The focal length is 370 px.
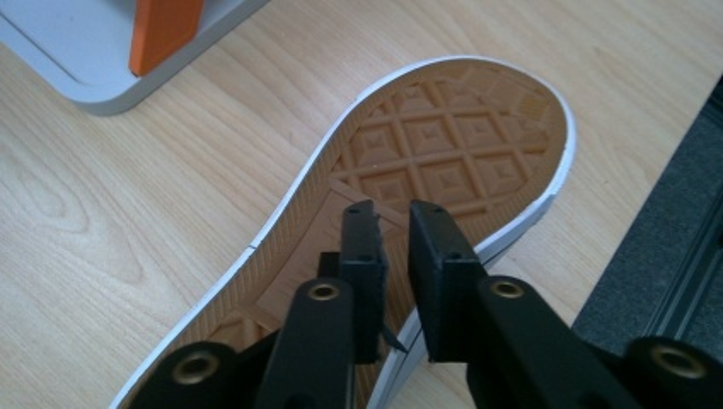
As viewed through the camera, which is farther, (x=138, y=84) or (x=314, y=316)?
(x=138, y=84)

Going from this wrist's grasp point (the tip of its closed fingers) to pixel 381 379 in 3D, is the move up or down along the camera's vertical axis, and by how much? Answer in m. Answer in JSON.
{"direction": "down", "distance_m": 0.040}

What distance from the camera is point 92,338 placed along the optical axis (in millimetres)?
165

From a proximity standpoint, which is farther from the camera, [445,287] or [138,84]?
[138,84]

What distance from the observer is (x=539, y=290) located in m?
0.201

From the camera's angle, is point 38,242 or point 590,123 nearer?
point 38,242

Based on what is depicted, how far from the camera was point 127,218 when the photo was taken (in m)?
0.179

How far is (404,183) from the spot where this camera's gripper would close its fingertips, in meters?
0.034

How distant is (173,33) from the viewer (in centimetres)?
18.1

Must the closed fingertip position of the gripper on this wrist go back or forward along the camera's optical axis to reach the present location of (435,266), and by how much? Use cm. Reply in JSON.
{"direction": "back", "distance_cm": 3.7}

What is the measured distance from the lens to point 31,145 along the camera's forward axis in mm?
182

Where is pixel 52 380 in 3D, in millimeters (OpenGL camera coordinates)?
(-133, -76, -158)

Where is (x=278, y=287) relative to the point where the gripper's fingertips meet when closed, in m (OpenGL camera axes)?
(-0.036, -0.020, -0.008)

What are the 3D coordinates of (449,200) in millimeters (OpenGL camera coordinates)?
(33, 1, -140)

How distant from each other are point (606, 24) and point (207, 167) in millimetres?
277

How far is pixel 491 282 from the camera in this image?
0.231 ft

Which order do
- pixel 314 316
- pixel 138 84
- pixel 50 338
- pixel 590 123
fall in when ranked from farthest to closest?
pixel 590 123 → pixel 138 84 → pixel 50 338 → pixel 314 316

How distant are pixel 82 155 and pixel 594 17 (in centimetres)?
32.6

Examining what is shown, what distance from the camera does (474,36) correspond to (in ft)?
0.774

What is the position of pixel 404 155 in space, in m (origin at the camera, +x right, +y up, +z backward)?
(0.018, 0.019, -0.148)

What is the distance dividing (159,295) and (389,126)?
0.431 ft

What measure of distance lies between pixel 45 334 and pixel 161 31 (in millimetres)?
147

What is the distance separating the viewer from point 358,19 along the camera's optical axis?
227mm

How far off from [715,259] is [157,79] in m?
1.333

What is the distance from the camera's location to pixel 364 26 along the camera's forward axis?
0.226 m

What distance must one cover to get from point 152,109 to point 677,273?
1.234 meters

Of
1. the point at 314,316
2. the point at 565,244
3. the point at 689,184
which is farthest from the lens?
the point at 689,184
